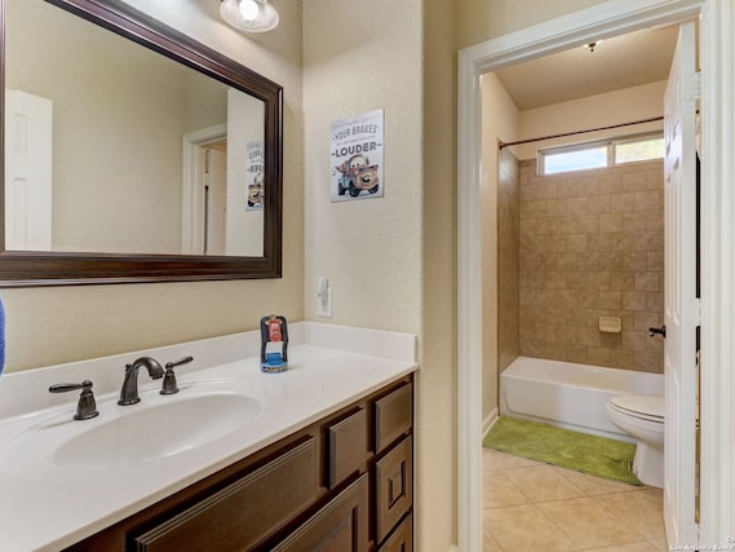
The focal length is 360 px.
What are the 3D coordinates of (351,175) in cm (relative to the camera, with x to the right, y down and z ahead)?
(-6, -41, 147)

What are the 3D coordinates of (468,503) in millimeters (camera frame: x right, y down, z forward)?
(412, 930, 1494)

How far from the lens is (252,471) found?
72 centimetres

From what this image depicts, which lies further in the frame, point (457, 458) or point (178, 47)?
point (457, 458)

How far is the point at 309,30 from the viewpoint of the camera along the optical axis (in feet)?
5.27

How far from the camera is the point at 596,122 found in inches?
121

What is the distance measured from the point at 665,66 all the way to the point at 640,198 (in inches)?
37.1

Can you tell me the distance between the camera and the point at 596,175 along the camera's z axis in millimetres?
3138

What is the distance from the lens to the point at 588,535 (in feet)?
5.36

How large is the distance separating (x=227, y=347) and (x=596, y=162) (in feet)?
11.0

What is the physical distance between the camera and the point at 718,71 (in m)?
1.14

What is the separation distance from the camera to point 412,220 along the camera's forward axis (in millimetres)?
1323

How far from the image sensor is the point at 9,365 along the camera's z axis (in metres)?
0.85

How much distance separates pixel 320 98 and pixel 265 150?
0.35m

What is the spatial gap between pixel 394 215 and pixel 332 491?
35.9 inches

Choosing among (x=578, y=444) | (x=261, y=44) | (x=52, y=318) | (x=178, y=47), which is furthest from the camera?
(x=578, y=444)

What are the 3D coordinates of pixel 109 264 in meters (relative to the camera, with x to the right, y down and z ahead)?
(-0.72, -0.03, 1.01)

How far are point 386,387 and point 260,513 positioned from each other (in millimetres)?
525

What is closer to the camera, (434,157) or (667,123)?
(434,157)

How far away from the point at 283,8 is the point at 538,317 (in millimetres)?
3083

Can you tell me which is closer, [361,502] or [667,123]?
[361,502]

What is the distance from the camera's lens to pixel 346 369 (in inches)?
48.5

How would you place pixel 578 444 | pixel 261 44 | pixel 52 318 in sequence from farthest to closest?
pixel 578 444, pixel 261 44, pixel 52 318
